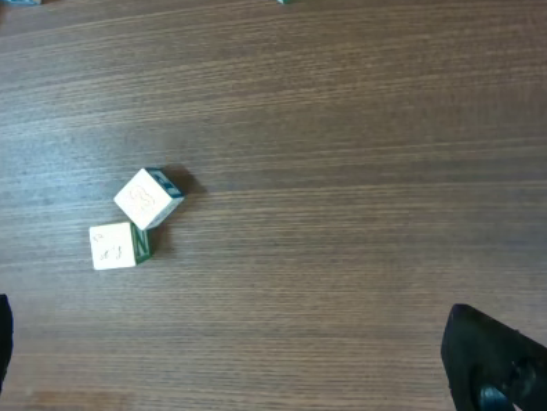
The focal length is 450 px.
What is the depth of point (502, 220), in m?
0.279
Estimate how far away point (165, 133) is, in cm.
32.5
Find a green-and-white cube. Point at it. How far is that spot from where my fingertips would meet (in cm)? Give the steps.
Where the fingertips would meet: at (226, 325), depth ≈ 9.5 cm
Green-and-white cube: at (119, 242), depth ≈ 29.7 cm
Forward = object depth - fingertip depth = 29.7 - 9.5 = 20.2 cm
Right of the fingertips ≈ -7.2 cm
Down from the fingertips ≈ 1.9 cm
Straight-line distance = sqrt(forward^2 + right^2 + down^2) = sqrt(20.2^2 + (-7.2)^2 + 1.9^2) = 21.5 cm
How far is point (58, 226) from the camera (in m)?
0.339
